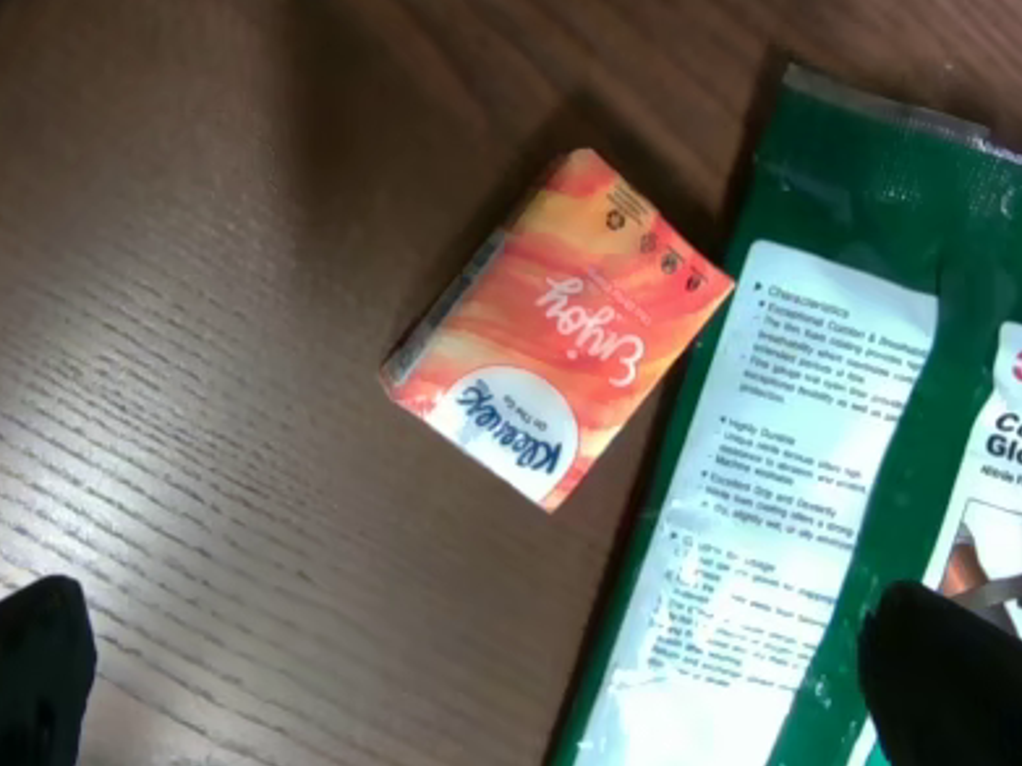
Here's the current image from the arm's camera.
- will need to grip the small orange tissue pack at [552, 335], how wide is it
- I'd say 7.3 cm.
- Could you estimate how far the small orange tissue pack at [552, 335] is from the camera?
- Somewhere near 20.2 cm.
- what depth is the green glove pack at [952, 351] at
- Its depth is about 21.8 cm.
